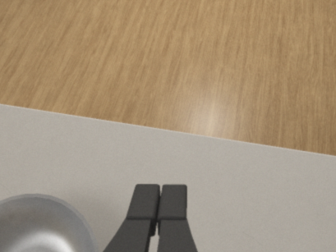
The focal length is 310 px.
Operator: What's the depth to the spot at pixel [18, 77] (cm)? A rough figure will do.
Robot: ~145 centimetres.
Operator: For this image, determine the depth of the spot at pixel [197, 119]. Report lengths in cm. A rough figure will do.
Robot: ~123 centimetres.
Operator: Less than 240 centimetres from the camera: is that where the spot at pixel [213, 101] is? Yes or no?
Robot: Yes.
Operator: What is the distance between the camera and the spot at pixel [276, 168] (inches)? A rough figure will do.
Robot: ~11 inches.
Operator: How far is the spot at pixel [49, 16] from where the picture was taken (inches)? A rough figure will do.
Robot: ~63 inches.
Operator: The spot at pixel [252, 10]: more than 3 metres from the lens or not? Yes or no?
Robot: No.
